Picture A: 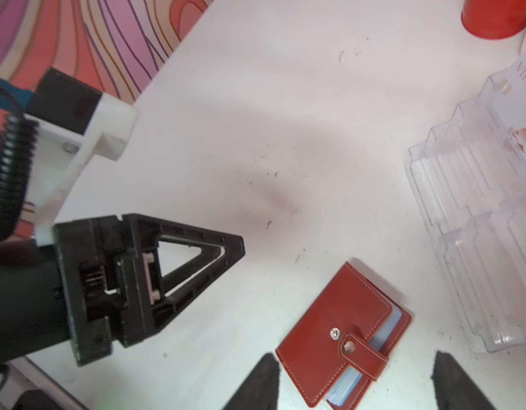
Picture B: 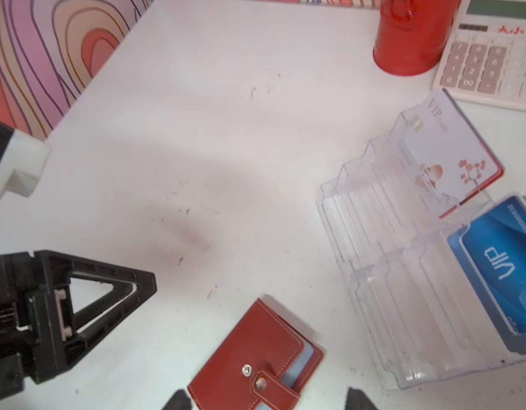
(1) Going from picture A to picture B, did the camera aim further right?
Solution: yes
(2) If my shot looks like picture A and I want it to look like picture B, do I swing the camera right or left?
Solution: right
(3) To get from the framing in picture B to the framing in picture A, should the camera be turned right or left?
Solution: left
